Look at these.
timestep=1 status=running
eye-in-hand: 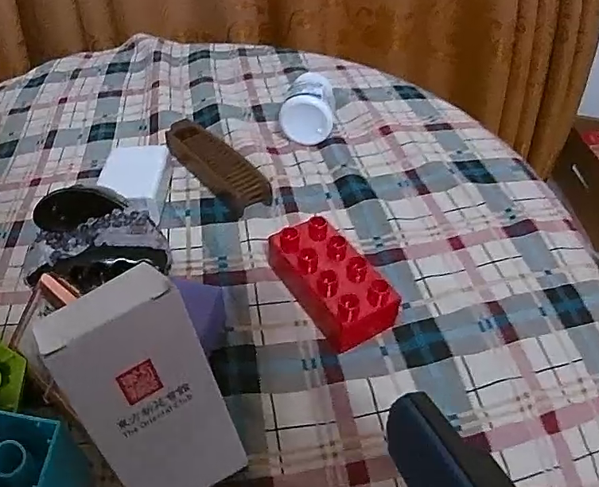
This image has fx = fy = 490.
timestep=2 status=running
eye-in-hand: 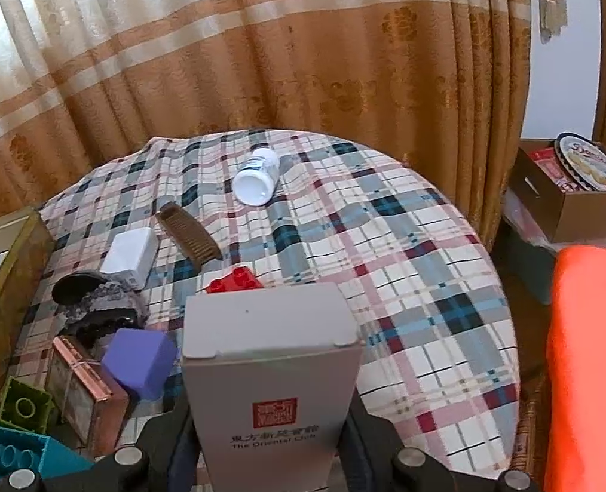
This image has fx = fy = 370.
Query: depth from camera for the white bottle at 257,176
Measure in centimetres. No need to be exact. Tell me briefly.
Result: Looks like 30 cm.
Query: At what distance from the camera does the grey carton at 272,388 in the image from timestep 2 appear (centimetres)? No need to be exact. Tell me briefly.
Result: About 8 cm from the camera.
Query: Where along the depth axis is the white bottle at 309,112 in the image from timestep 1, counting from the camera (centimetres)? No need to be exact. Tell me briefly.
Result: 31 cm from the camera.
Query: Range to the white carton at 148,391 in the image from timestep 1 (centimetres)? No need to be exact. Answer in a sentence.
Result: It's 12 cm away.
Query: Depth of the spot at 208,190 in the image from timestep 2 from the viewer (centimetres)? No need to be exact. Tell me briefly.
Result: 35 cm.
